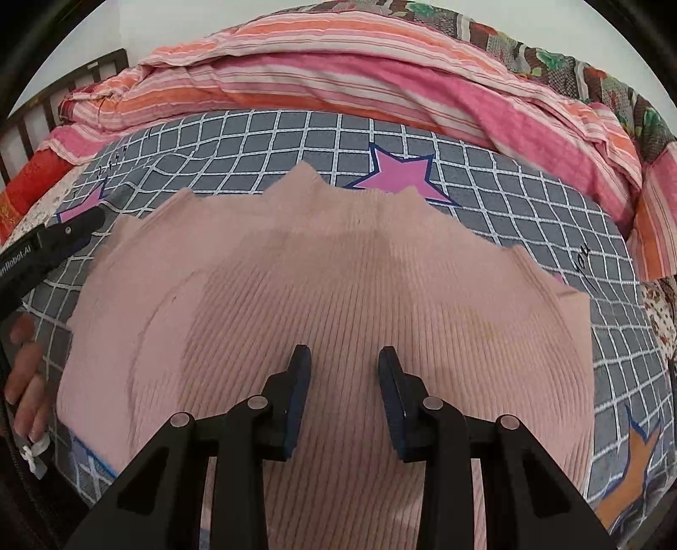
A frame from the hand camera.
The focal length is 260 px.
Give an estimate of the distance between the surface at (365, 369) and the surface at (442, 210).
Roughly 19.5 cm in a straight line.
Give an estimate of the distance between the surface at (234, 220) and the surface at (530, 204).
Roughly 33.9 cm in a straight line.
Give an estimate of the distance between the surface at (175, 242) and the surface at (503, 337).
Roughly 23.5 cm in a straight line.
